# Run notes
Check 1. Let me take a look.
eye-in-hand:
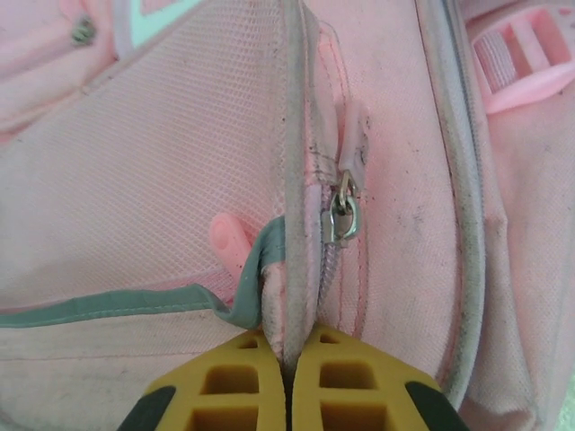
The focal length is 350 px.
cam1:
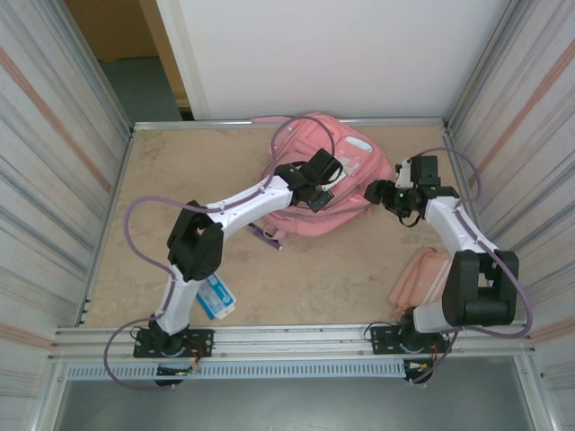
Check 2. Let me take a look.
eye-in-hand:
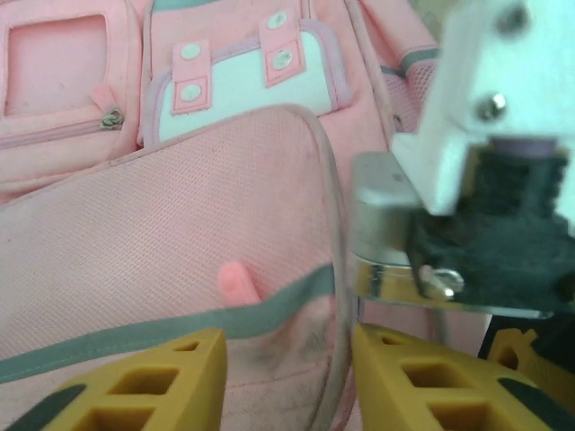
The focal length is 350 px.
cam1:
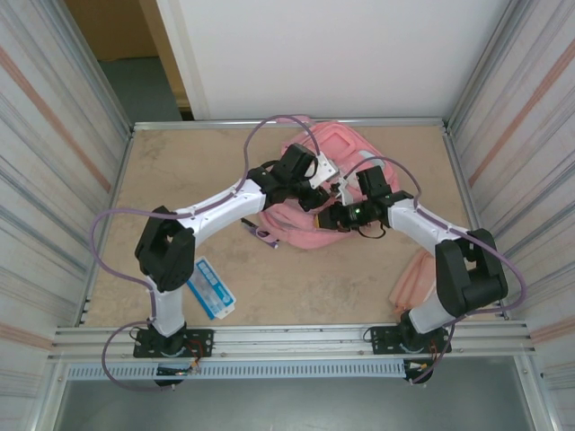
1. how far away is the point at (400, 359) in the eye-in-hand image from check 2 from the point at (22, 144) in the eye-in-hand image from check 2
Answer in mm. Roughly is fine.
247 mm or so.
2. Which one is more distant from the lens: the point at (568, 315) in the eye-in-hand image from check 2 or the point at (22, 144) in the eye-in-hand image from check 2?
The point at (22, 144) in the eye-in-hand image from check 2 sits farther back.
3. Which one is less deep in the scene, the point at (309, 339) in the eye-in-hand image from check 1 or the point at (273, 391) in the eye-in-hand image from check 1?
That's the point at (273, 391) in the eye-in-hand image from check 1.
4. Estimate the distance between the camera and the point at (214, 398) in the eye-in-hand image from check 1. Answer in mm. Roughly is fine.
Roughly 60 mm from the viewpoint.
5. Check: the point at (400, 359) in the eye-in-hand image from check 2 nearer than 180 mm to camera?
yes
